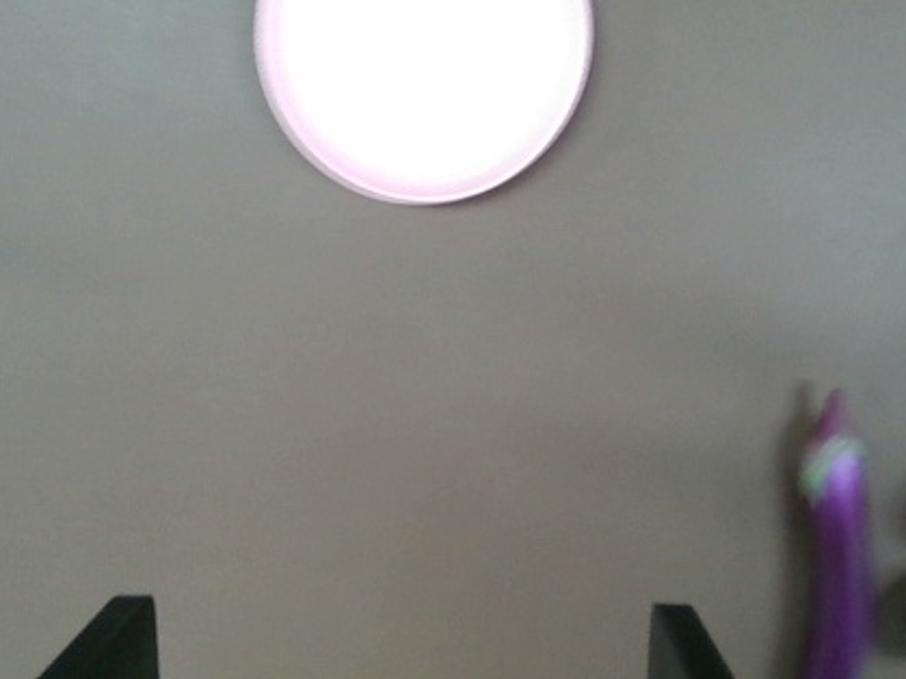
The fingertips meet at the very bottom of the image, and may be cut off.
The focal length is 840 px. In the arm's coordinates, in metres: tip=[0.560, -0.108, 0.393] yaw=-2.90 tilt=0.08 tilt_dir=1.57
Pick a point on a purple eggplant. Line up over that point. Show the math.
Purple eggplant: pixel (831, 466)
Going straight down, the gripper lands at: (453, 328)
Offset right in the picture ~ 0.241 m
Offset up in the picture ~ -0.088 m
Picture right, in the arm's axes = (cos(yaw), sin(yaw)) = (cos(-2.90), sin(-2.90)) = (-0.971, -0.239)
Picture up, in the arm's axes = (-sin(yaw), cos(yaw)) = (0.239, -0.971)
Move = offset right * picture right + offset up * picture up = 0.241 * (-0.971, -0.239) + (-0.088) * (0.239, -0.971) = (-0.255, 0.028) m
Target = tip + move = (0.560, -0.108) + (-0.255, 0.028) = (0.305, -0.080) m
Distance to move = sqrt((-0.255)**2 + 0.028**2) = 0.257 m
Lined up before the move (within 0.02 m)? 0.257 >= 0.02, so no
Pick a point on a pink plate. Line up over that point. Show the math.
Pink plate: pixel (422, 33)
Going straight down, the gripper lands at: (453, 328)
Offset right in the picture ~ -0.015 m
Offset up in the picture ~ 0.186 m
Picture right, in the arm's axes = (cos(yaw), sin(yaw)) = (cos(-2.90), sin(-2.90)) = (-0.971, -0.239)
Picture up, in the arm's axes = (-sin(yaw), cos(yaw)) = (0.239, -0.971)
Move = offset right * picture right + offset up * picture up = -0.015 * (-0.971, -0.239) + 0.186 * (0.239, -0.971) = (0.059, -0.177) m
Target = tip + move = (0.560, -0.108) + (0.059, -0.177) = (0.619, -0.285) m
Distance to move = sqrt(0.059**2 + (-0.177)**2) = 0.187 m
Lined up before the move (within 0.02 m)? 0.187 >= 0.02, so no
